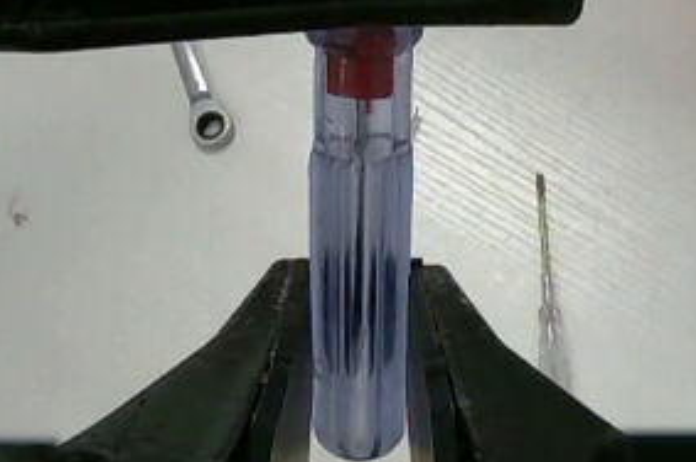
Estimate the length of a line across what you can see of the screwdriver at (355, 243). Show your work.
Actual size: about 1.4 cm
Edge pixels: (311, 243), (409, 243)
Apparent size = 409 - 311 = 98 px
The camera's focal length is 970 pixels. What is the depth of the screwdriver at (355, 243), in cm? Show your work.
Distance from the camera = focal length * actual size / apparent size = 970 * 1.4 / 98 = 13.9 cm
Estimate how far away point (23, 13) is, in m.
0.107
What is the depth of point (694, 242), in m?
0.447
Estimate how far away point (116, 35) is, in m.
0.108
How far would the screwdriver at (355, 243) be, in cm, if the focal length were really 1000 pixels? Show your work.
Distance from the camera = focal length * actual size / apparent size = 1000 * 1.4 / 98 = 14.3 cm
